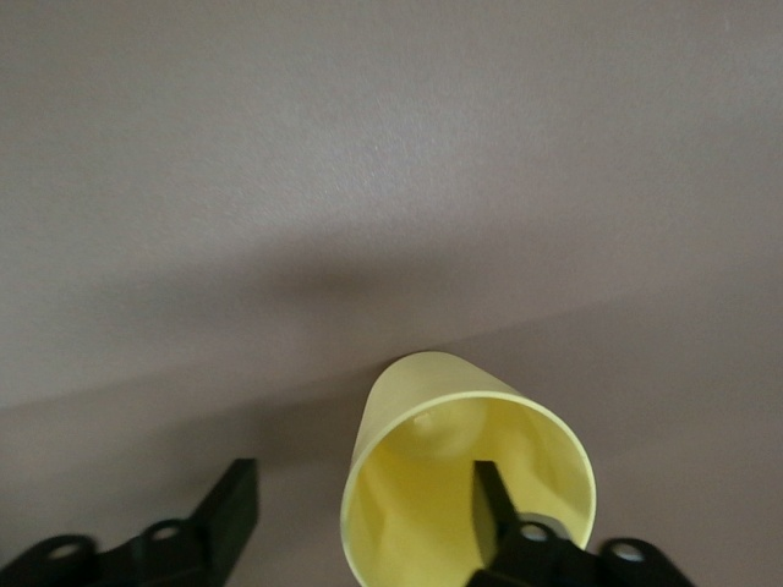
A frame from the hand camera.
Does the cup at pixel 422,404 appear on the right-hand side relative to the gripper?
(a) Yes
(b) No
a
